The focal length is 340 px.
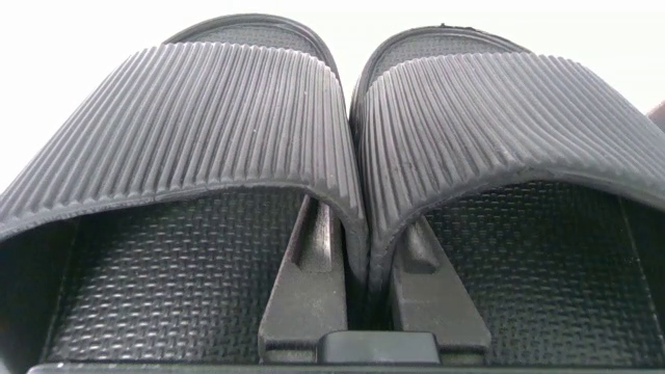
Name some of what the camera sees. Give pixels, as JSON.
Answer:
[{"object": "black slippers", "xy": [240, 104]}]

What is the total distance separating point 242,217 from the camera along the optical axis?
10.2 cm
